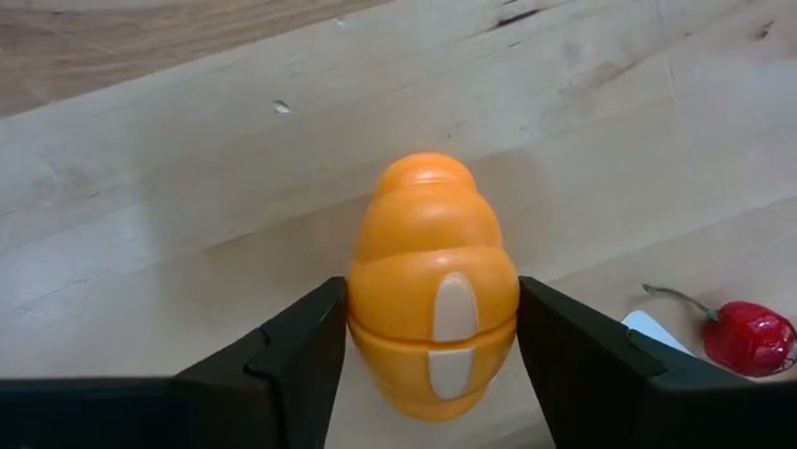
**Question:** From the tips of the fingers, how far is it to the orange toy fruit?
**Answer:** 1 inch

